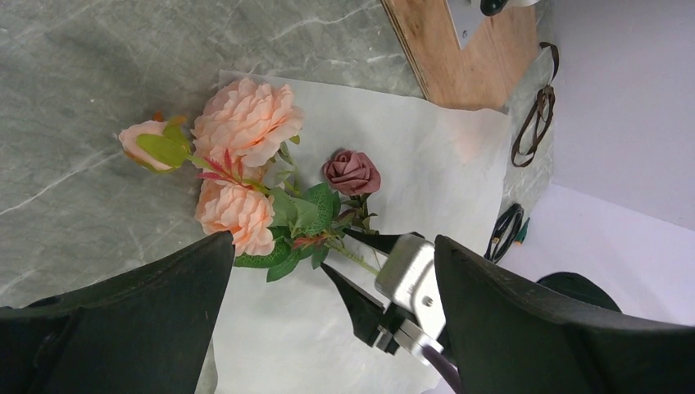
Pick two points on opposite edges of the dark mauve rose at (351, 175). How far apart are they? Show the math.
Real span ≈ 4.6 cm
Edge pixels: (336, 152), (364, 193)
Span in the image = √((364 - 336)² + (193 - 152)²) = 50 px
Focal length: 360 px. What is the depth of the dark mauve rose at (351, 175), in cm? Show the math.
Depth = focal length × real span / span in the image = 360 × 4.6 / 50 = 33.1 cm
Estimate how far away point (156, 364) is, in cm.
9.0
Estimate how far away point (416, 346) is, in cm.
24.0
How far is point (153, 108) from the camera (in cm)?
21.3
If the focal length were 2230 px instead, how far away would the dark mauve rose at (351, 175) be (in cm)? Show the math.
Depth = focal length × real span / span in the image = 2230 × 4.6 / 50 = 205.2 cm
